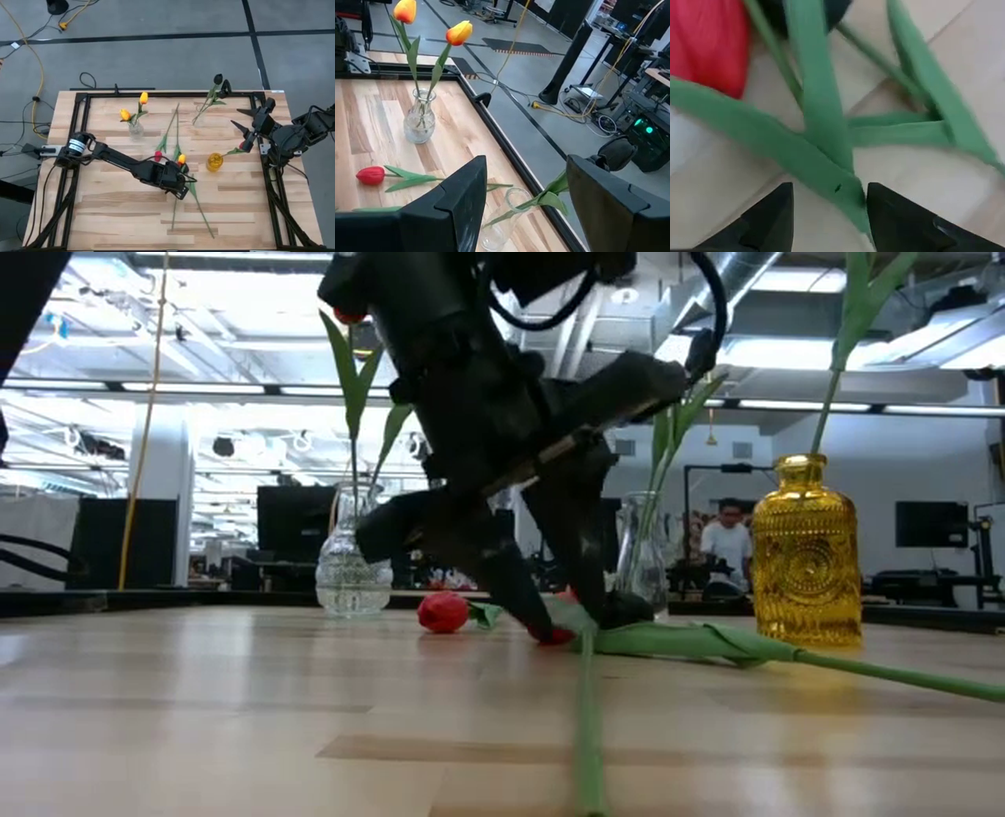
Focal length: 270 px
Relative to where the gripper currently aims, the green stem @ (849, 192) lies 7 millimeters to the right and 3 millimeters up.
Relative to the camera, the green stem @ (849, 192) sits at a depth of 107 millimeters.
